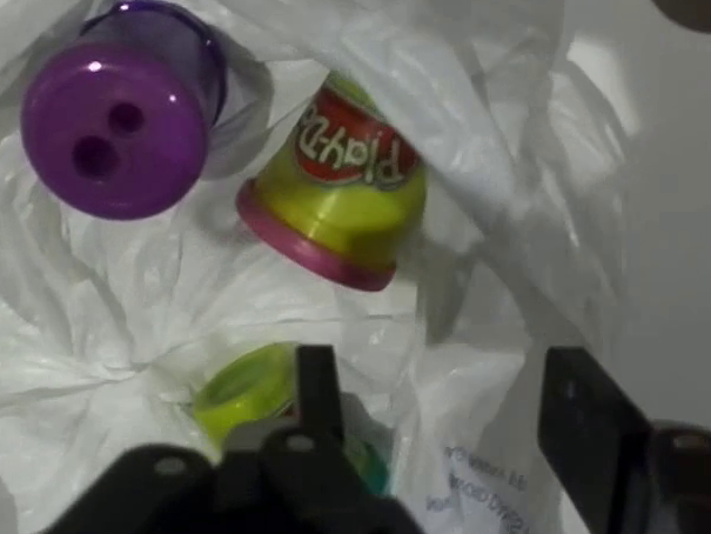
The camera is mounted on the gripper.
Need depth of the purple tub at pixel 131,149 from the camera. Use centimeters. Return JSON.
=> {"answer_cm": 20.4}
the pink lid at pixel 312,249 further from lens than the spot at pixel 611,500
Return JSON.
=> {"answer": true}
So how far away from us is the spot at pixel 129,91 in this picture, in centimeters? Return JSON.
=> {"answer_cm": 19.6}
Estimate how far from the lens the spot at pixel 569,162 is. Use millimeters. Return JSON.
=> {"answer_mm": 267}
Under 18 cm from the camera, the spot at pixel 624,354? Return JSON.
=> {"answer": false}
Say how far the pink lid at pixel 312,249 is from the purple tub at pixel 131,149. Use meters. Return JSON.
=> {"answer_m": 0.055}
